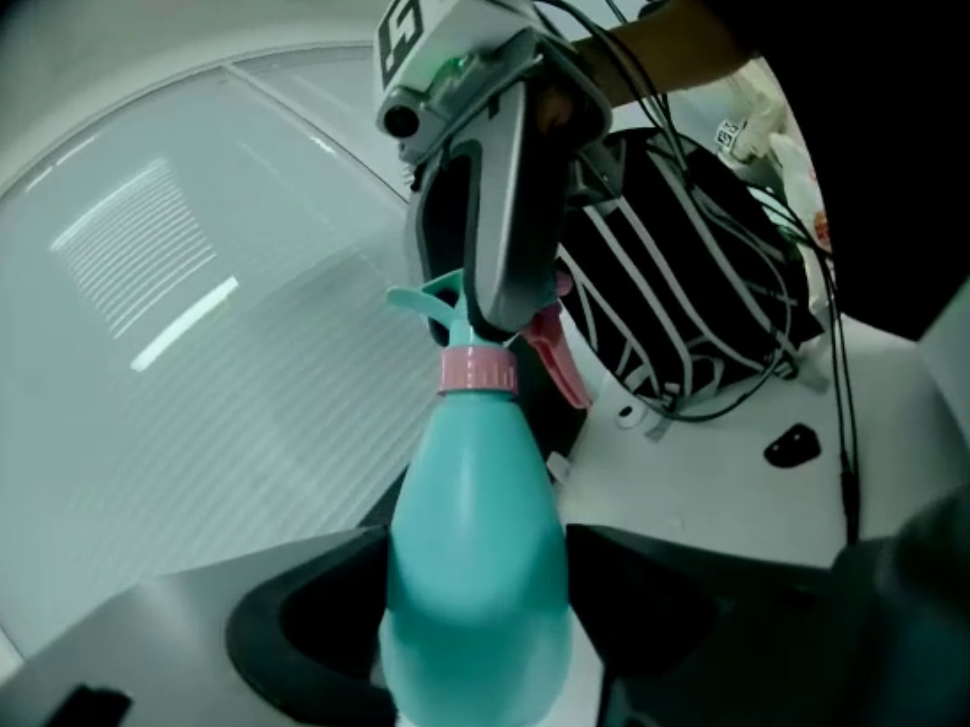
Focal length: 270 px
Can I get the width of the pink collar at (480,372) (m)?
0.015 m
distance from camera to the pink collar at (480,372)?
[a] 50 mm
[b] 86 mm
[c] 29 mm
b
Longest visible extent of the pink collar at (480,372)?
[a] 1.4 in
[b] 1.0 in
b
